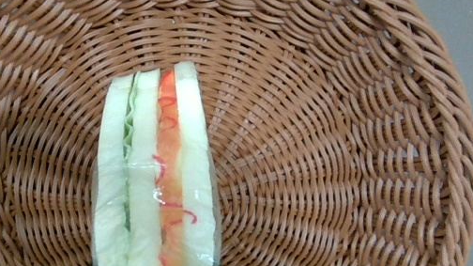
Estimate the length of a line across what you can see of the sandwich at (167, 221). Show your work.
Actual size ≈ 4.7 cm
Opposite edges: (93, 220), (216, 223)
Size in pixels = sqrt((216 - 93)^2 + (223 - 220)^2) = 123 px
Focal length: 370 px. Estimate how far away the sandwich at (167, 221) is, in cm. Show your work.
Distance from the camera = focal length * actual size / size in pixels = 370 * 4.7 / 123 = 14.1 cm
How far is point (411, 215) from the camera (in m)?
0.196
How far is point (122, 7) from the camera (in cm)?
19.8
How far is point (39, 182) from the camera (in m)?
0.218
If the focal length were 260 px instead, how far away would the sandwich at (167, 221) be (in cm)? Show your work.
Distance from the camera = focal length * actual size / size in pixels = 260 * 4.7 / 123 = 9.9 cm
